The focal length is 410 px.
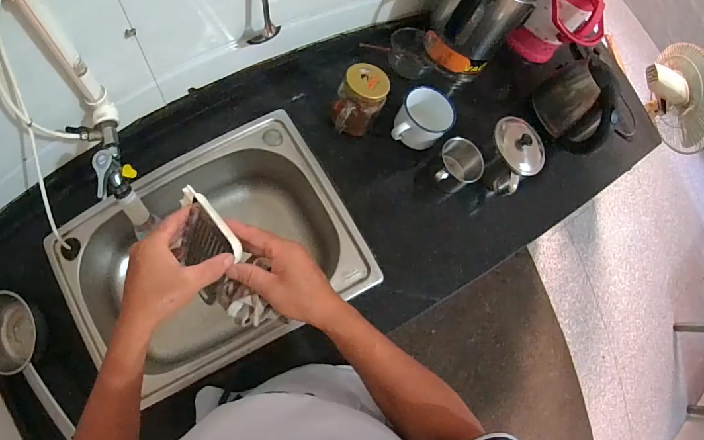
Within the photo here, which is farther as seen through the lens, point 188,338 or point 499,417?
point 499,417

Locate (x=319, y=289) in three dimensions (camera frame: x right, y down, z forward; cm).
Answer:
(-3.3, 7.2, 41.9)

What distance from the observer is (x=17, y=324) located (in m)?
0.516

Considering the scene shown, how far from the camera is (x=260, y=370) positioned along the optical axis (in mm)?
669

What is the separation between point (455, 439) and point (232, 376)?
1.435 ft

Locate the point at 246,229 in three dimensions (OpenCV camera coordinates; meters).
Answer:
(-0.116, 0.009, 0.436)

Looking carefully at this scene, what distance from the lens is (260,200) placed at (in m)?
0.802

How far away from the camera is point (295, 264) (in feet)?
1.356

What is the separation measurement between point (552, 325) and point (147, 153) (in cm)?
153.2

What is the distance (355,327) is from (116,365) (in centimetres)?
24.7

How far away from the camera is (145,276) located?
14.13 inches

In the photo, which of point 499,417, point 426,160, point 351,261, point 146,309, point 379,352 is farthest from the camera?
point 499,417

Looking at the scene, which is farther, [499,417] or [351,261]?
[499,417]

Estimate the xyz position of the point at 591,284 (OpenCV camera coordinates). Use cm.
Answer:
(106.3, 21.8, 154.0)

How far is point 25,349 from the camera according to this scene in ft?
1.667

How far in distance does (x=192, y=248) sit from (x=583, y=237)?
1.655 meters

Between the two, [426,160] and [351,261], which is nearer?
[351,261]

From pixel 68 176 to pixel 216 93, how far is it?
1.006 ft

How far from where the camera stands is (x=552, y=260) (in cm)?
154.5

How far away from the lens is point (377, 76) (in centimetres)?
62.3

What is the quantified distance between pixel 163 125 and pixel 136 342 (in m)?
0.448

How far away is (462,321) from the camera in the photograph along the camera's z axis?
1.380 m

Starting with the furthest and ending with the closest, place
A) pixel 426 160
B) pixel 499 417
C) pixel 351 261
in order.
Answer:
pixel 499 417 > pixel 426 160 > pixel 351 261
